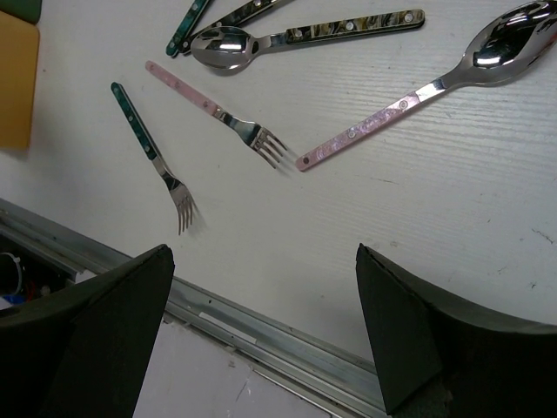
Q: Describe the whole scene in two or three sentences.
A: Several pieces of cutlery with coloured, riveted handles are scattered on a white surface. A metal rail runs along the edge of the surface, and two dark gripper fingers reach in from the bottom of the view. Part of a yellow object and a green one can be seen at the upper left.
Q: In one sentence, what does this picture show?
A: It shows forks, spoons and other cutlery with colourful handles lying on a white surface, seen from above between two dark gripper fingers.
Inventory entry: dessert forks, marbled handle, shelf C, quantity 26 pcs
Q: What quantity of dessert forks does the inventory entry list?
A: 26 pcs
Q: What is the current distance between the fingertips and the pink-handled spoon at pixel <409, 99>? Answer in millimeters.
A: around 191 millimetres
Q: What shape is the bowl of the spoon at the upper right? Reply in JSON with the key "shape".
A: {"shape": "oval"}
